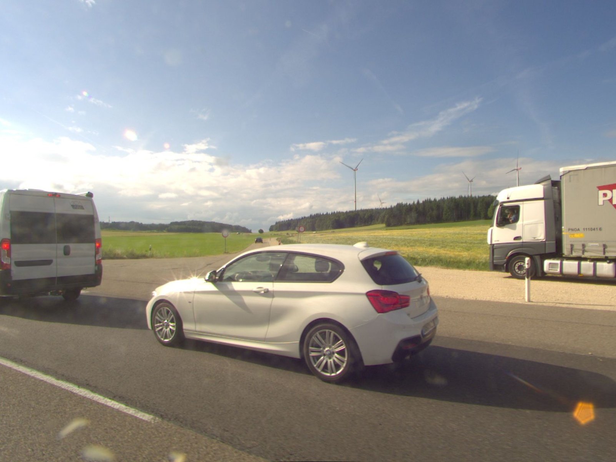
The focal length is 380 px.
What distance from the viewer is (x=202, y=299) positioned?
5.00 m

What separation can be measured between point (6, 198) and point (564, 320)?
11.3m

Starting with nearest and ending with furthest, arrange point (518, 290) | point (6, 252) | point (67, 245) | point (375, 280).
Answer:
point (375, 280) < point (6, 252) < point (67, 245) < point (518, 290)

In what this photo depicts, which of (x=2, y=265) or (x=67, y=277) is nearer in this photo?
(x=2, y=265)

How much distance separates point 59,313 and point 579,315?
10.6 metres

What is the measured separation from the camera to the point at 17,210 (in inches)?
312

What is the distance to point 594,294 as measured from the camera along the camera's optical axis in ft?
35.0

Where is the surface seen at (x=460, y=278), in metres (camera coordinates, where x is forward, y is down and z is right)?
(15.38, 1.89, 6.26)

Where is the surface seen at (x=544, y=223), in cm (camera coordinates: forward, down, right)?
(1422, -29, 901)

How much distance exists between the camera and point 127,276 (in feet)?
52.6

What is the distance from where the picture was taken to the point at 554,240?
13964 millimetres

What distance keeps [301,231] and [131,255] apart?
1749 centimetres

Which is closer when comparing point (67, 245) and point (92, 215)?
point (67, 245)

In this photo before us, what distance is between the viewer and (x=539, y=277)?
16.0 m

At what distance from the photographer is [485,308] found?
8.40 meters

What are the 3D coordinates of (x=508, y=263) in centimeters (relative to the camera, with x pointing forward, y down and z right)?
(1577, 133, 846)

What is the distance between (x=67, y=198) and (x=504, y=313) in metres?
9.97

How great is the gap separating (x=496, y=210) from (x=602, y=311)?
25.8 feet

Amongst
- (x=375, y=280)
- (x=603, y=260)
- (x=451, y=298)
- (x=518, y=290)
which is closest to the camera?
(x=375, y=280)

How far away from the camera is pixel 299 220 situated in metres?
43.5

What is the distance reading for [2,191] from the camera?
7.96m

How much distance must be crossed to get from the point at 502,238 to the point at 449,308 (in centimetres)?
867

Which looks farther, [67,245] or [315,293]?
[67,245]
